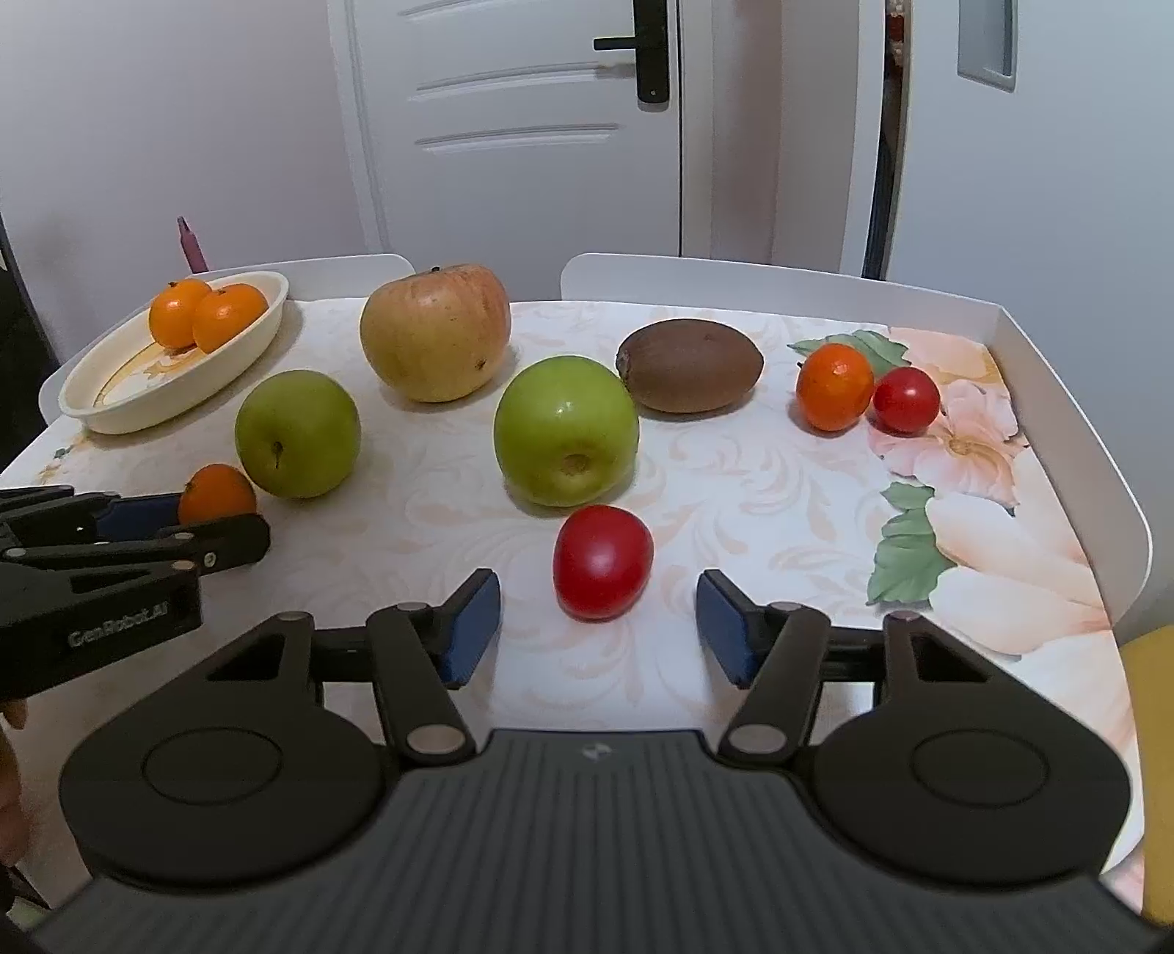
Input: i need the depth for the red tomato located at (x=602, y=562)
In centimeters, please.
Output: about 15.5 cm
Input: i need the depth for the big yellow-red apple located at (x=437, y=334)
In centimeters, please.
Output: about 23.0 cm
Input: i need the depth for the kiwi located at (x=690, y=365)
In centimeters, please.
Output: about 22.7 cm
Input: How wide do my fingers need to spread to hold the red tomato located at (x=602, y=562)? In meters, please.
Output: about 0.029 m
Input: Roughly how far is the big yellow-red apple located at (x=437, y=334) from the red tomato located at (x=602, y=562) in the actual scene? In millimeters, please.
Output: about 132 mm
